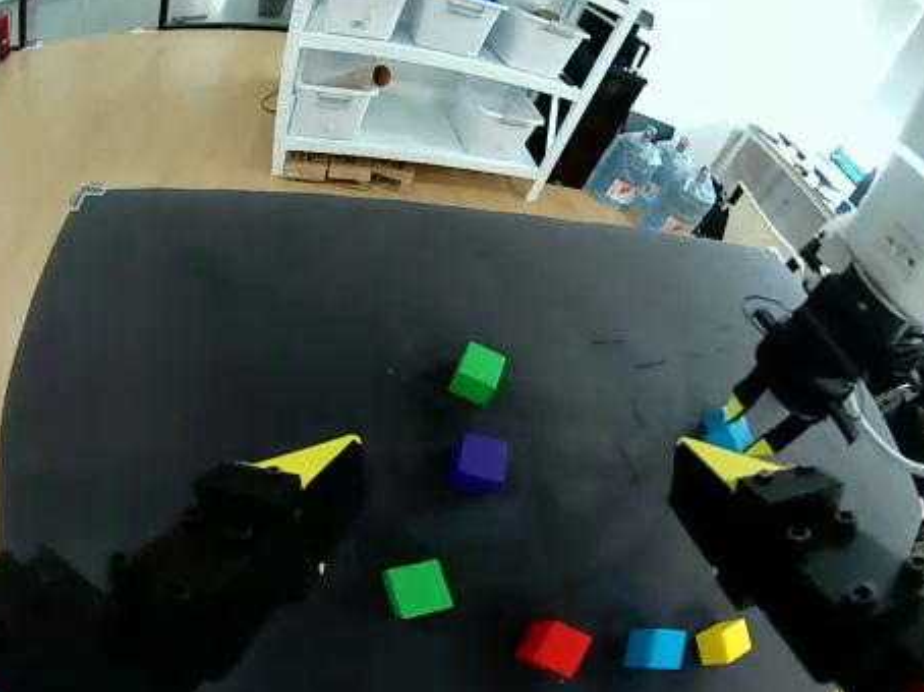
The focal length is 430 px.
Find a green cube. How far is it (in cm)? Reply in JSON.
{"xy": [477, 373], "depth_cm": 29.9}
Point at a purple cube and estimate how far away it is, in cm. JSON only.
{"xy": [481, 463], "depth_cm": 25.2}
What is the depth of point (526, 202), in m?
1.949
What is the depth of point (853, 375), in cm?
20.7
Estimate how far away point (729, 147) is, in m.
2.729
